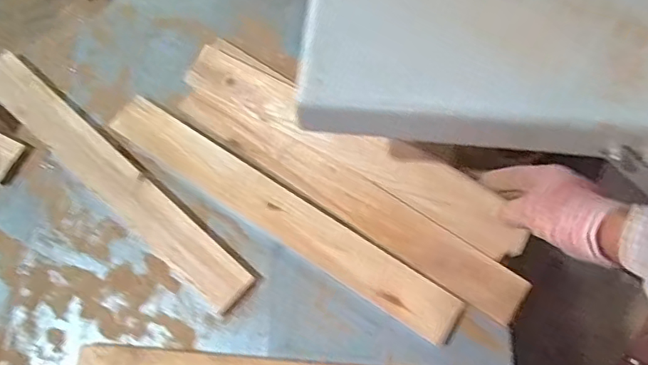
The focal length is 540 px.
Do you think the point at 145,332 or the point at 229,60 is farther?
the point at 229,60

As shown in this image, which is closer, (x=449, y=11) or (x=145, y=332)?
(x=449, y=11)

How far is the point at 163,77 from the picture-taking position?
772mm

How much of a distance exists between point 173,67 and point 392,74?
1.342 feet

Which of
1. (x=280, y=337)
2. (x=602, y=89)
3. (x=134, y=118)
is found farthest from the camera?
(x=134, y=118)

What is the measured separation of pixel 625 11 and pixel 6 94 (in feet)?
2.43

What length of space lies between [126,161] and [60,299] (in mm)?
188

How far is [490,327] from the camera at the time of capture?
2.113 feet

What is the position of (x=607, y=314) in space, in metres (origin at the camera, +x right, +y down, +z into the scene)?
(0.686, 0.319, 1.312)

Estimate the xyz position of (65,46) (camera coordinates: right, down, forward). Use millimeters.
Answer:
(-378, -199, 796)

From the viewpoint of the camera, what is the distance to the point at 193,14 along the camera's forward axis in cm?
80.7

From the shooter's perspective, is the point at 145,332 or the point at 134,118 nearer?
the point at 145,332

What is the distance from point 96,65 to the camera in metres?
0.78

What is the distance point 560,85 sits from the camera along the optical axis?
473 millimetres

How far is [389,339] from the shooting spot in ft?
2.13

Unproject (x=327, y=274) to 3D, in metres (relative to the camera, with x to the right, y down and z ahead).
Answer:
(0.005, 0.114, 0.674)

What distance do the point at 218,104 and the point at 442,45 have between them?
34.8 centimetres

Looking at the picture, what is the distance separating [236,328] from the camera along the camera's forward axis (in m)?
0.65

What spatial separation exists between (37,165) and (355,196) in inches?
16.95

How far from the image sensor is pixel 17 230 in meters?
0.70

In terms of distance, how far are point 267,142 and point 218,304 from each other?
21.6 cm

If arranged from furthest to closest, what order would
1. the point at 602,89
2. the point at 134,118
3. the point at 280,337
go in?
the point at 134,118 > the point at 280,337 > the point at 602,89

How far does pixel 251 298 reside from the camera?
2.183 feet
